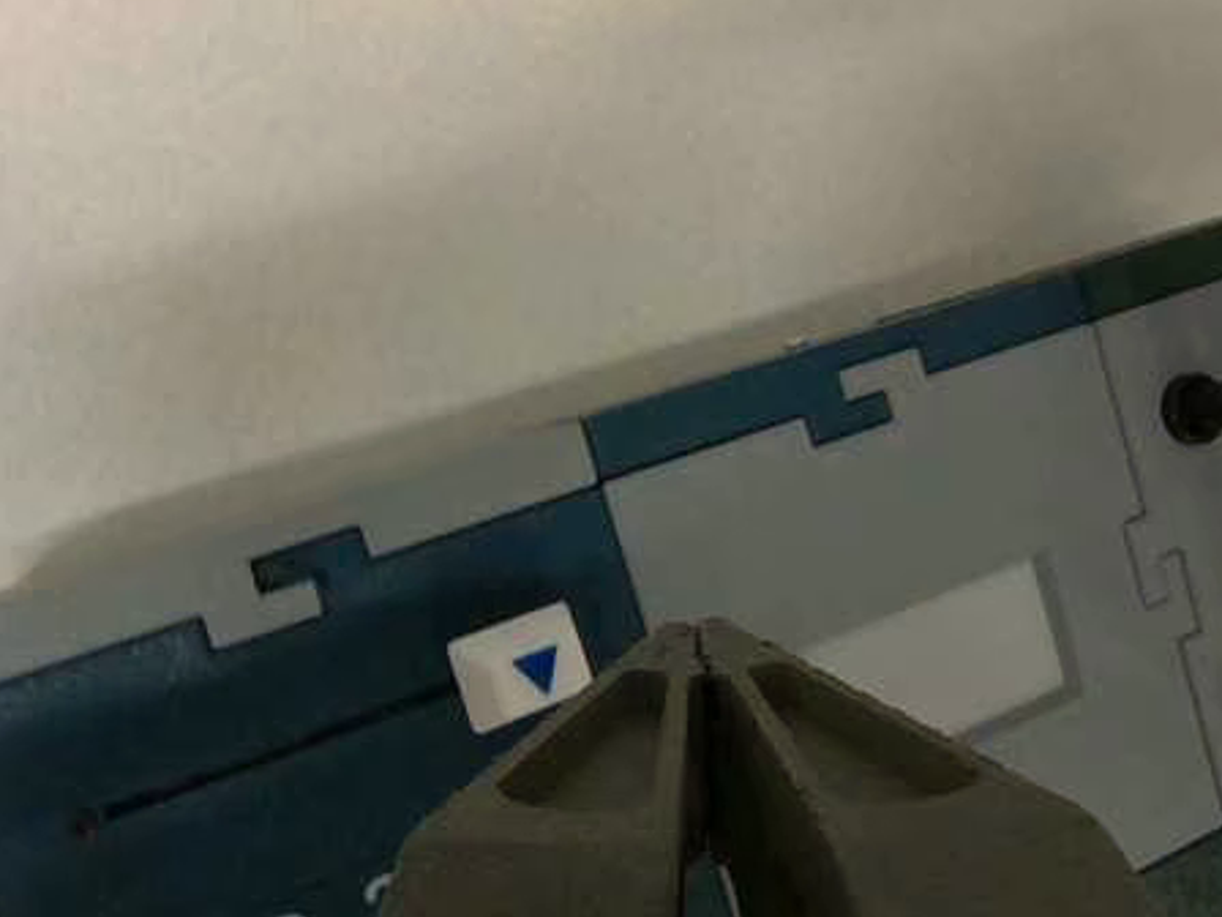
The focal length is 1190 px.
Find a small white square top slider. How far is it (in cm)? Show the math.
Location: (522, 664)
Opposite edges: (463, 688), (583, 644)
Span in the image = √((583 − 463)² + (688 − 644)²) = 128 px
Actual span ≈ 1.8 cm
Distance from the camera = focal length × actual span ÷ span in the image = 1190 × 1.8 ÷ 128 = 16.7 cm
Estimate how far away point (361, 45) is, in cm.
26.0
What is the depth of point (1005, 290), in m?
0.211
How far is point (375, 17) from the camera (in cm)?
26.1
